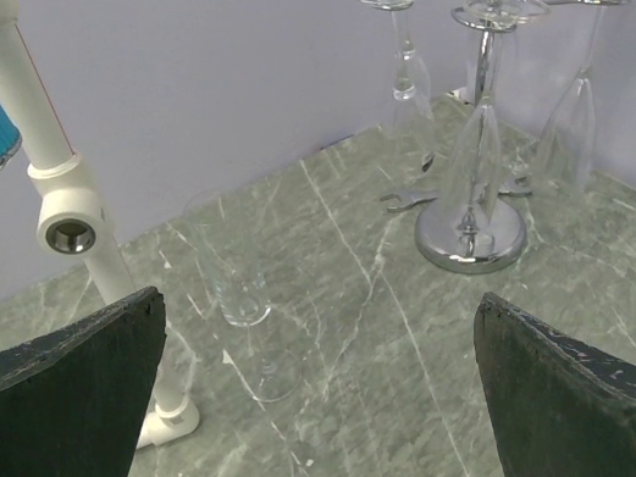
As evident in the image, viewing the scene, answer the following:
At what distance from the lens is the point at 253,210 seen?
813 mm

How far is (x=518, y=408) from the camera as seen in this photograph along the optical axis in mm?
110

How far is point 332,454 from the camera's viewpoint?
0.515 meters

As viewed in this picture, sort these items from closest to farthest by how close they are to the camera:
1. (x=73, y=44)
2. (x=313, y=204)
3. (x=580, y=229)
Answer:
1. (x=73, y=44)
2. (x=580, y=229)
3. (x=313, y=204)

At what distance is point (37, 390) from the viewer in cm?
8.8

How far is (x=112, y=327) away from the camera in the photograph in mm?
116

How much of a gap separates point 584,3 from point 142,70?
20.50 inches

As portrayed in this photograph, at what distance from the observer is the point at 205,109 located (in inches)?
30.06

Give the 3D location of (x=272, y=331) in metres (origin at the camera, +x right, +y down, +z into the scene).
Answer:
(-0.053, 0.111, 0.636)

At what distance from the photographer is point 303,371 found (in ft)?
1.934

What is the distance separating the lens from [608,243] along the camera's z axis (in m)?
0.668

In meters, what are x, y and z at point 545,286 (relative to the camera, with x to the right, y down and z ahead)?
(0.278, 0.058, 0.630)

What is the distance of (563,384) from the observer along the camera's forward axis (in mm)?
88

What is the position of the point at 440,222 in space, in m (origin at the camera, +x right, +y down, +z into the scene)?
(0.167, -0.021, 0.713)

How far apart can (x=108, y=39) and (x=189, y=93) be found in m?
0.127

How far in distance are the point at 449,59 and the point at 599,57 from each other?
11.35 inches

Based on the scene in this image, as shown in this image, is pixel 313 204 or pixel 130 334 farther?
pixel 313 204

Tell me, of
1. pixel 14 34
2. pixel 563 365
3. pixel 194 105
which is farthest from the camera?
pixel 194 105

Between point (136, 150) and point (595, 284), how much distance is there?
62.5 centimetres

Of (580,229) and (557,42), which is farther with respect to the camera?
(557,42)

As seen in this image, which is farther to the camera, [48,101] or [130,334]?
[48,101]

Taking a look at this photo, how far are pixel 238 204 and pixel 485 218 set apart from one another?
0.368 m

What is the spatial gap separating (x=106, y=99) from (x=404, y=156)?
45.2 cm
